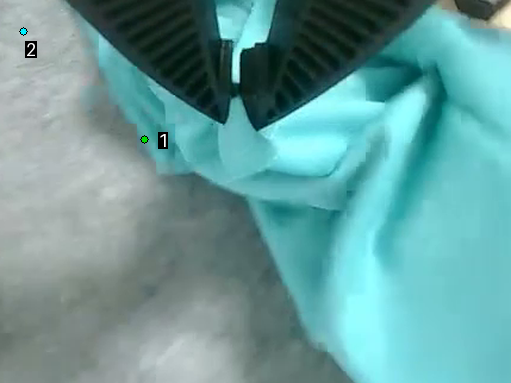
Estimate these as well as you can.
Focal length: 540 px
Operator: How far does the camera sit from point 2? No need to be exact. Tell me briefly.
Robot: It's 212 millimetres away.
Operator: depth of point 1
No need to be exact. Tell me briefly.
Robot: 196 millimetres from the camera.
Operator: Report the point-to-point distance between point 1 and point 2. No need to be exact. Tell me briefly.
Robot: My estimate is 72 millimetres.
